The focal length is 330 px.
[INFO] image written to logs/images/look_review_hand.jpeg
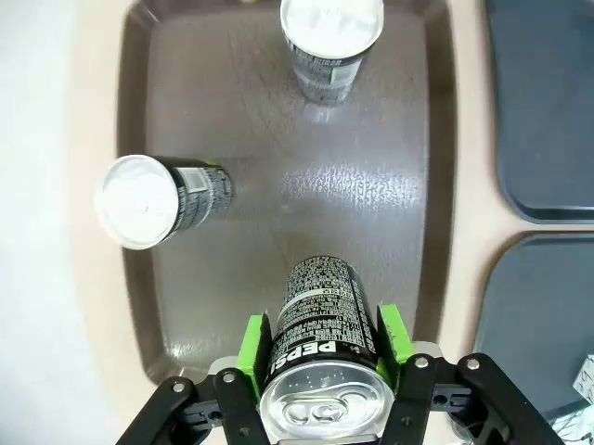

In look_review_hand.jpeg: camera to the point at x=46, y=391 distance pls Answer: 14.2 inches.
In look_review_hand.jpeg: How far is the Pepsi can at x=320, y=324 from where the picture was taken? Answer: 4.6 inches.
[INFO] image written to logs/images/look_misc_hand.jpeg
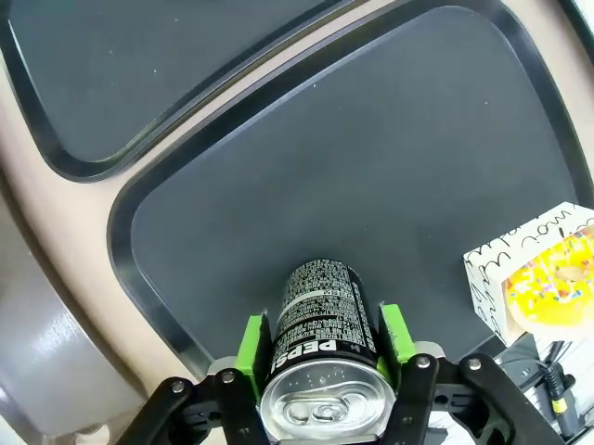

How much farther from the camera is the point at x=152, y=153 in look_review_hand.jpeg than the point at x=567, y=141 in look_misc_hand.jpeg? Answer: 3.1 inches.
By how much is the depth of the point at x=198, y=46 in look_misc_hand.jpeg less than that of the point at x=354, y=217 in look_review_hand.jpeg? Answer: 3.9 inches.
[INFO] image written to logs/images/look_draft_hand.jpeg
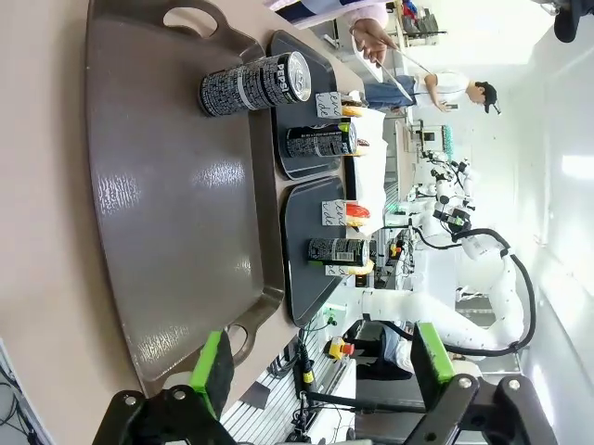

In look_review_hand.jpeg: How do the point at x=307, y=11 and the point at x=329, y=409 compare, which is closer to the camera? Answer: The point at x=329, y=409.
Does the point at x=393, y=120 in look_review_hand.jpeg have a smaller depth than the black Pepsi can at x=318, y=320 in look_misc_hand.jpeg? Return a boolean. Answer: False
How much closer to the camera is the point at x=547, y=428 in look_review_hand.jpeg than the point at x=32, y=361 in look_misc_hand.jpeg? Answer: 7.6 inches.
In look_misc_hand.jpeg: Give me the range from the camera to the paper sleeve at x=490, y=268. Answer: 7.5 inches.
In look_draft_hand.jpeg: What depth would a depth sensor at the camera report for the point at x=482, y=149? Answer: 142.6 inches.
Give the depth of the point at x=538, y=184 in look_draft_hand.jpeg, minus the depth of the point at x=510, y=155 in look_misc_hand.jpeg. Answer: 114.3 inches.
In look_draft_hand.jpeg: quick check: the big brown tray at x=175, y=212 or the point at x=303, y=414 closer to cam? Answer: The big brown tray at x=175, y=212.
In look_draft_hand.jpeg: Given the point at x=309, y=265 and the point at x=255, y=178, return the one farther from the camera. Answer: The point at x=309, y=265.
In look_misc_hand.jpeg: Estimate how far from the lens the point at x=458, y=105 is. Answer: 7.7 inches.
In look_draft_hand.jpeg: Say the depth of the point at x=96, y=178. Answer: 9.0 inches.
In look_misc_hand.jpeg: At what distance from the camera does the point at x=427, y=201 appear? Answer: 8.3 inches.
